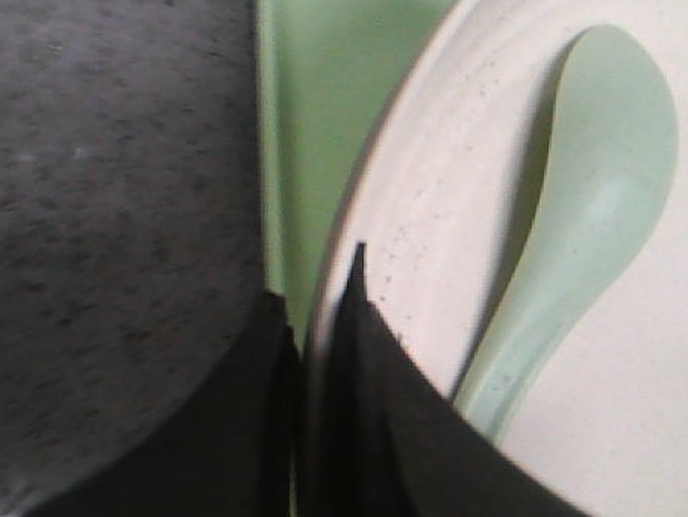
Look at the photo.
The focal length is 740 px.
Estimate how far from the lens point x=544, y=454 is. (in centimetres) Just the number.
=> 19
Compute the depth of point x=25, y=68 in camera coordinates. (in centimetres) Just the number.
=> 21
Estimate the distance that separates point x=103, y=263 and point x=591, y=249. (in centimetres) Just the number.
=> 13
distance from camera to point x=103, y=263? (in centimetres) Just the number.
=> 21
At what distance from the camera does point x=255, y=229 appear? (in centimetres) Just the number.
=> 24
